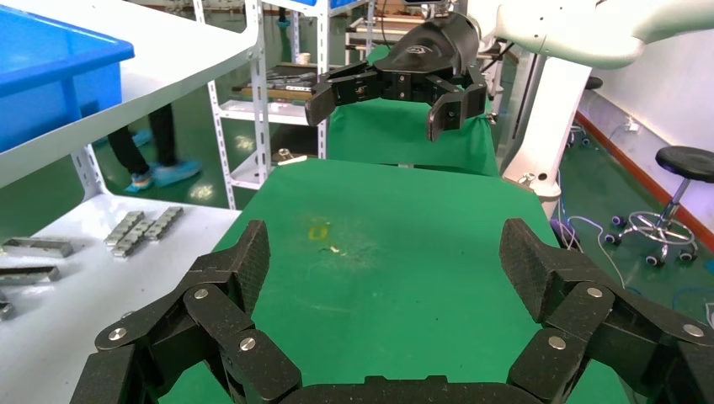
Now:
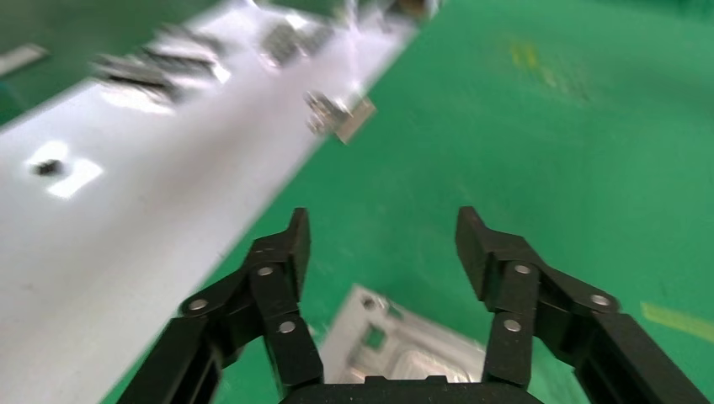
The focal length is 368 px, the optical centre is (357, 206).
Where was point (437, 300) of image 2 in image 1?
out of view
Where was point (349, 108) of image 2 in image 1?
hidden
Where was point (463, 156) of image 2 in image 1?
hidden
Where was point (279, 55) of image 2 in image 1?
[124, 244]
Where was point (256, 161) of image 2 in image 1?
hidden
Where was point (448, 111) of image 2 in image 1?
hidden
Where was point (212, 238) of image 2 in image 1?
out of view
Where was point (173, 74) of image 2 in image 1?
[10, 286]
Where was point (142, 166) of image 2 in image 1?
out of view
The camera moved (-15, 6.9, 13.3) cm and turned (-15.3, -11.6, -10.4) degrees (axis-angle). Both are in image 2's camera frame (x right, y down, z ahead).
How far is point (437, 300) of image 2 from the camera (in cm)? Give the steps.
In image 1: out of view, so can't triangulate
Estimated depth ≈ 26.5 cm
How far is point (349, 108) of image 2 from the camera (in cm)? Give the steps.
In image 1: hidden, so can't triangulate
Estimated depth ≈ 38.9 cm
